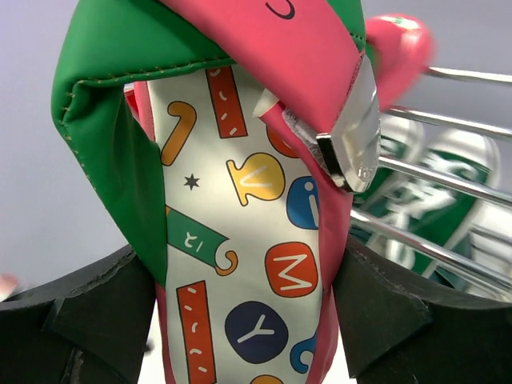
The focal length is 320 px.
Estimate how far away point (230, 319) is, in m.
0.12
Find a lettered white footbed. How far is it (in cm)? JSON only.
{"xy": [244, 283], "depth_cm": 11.8}
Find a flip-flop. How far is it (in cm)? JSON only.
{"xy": [209, 202], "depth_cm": 11.3}
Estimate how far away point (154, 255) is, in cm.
11.1
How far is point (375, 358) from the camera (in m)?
0.09
